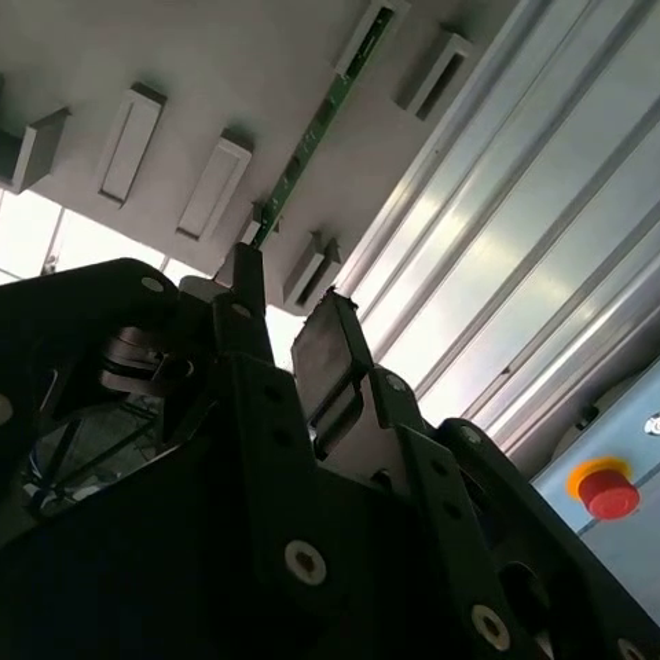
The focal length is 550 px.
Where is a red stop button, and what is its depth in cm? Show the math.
Position in the image: (611, 498)
Endpoints: (594, 472), (623, 516)
Span in pixels = √((623 - 594)² + (516 - 472)²) = 53 px
Real span ≈ 2.8 cm
Depth = focal length × real span / span in pixels = 550 × 2.8 / 53 = 29.1 cm
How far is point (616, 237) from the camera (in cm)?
29.1
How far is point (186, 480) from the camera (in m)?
0.08
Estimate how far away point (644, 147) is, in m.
0.27
